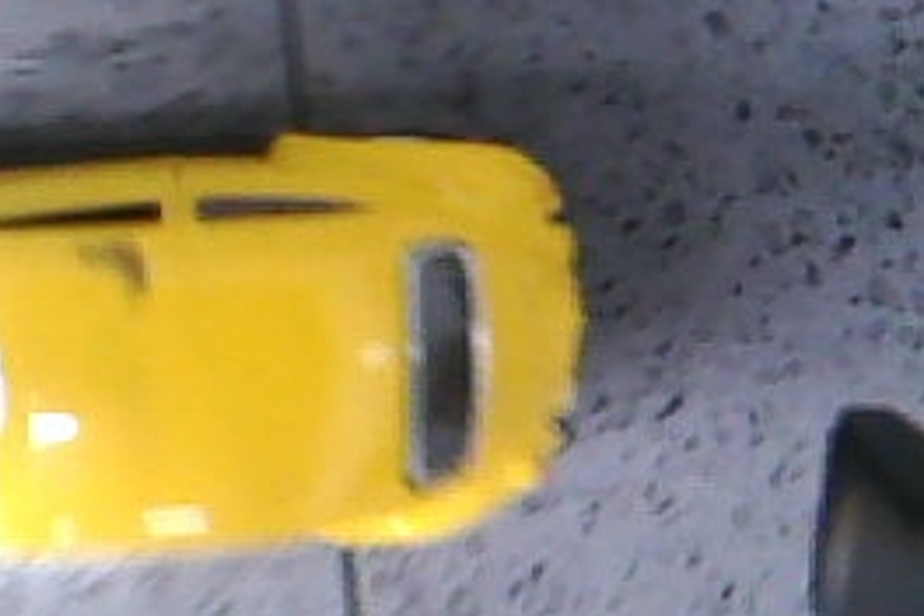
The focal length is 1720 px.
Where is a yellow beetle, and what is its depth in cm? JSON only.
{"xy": [306, 341], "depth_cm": 16.6}
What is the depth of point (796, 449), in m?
0.219
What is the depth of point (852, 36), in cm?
21.7
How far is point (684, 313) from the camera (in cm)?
21.6
